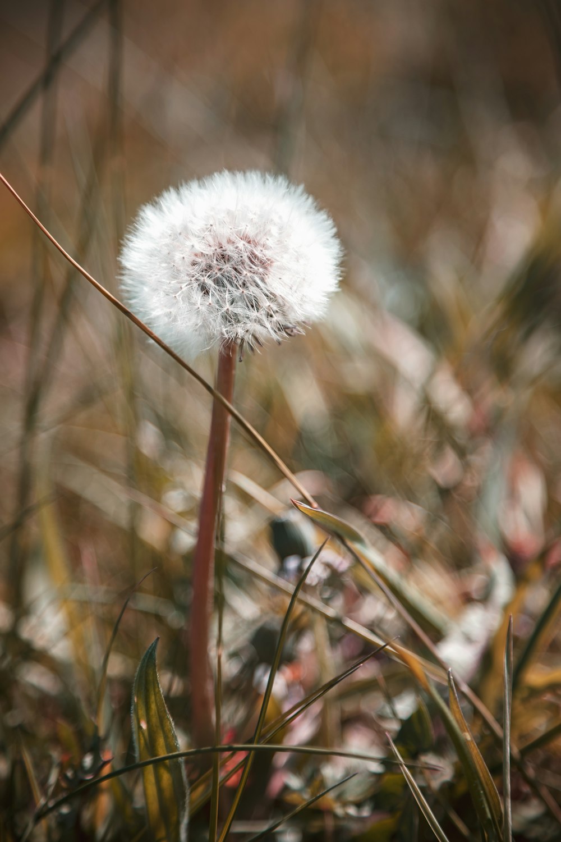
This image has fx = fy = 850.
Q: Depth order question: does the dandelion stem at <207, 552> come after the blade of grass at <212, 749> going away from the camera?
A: Yes.
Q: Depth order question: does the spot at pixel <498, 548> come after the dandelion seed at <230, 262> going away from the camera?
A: Yes.
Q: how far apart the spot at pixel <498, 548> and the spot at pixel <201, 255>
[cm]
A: Straight line: 14 cm.
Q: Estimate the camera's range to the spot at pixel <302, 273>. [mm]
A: Looks like 178 mm.
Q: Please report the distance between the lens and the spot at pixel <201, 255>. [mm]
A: It's roughly 177 mm from the lens.
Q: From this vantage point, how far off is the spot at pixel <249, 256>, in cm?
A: I'd say 18 cm.
